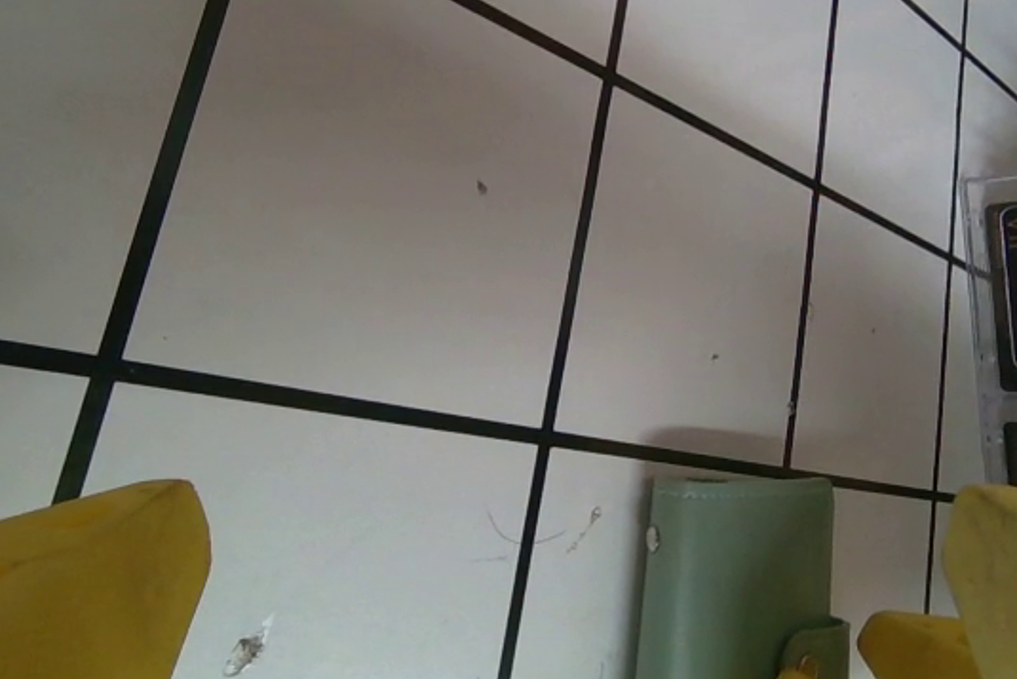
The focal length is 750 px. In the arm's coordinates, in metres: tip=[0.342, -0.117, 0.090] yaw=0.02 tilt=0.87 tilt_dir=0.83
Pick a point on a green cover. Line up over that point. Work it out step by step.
Green cover: at (734, 611)
Where the gripper would land: (328, 446)
Gap right in the image ≈ 0.106 m
Gap up in the image ≈ -0.050 m
Image right, in the arm's axes = (cos(yaw), sin(yaw)) = (cos(0.02), sin(0.02)) = (1.000, 0.020)
Image up, in the arm's axes = (-sin(yaw), cos(yaw)) = (-0.020, 1.000)
Move = gap right * image right + gap up * image up = 0.106 * (1.000, 0.020) + (-0.050) * (-0.020, 1.000) = (0.107, -0.048) m
Goal = tip + move = (0.342, -0.117) + (0.107, -0.048) = (0.449, -0.165) m
Distance to move = sqrt(0.107^2 + (-0.048)^2) = 0.117 m
Lined up already (within 0.02 m)? 0.117 >= 0.02, so no
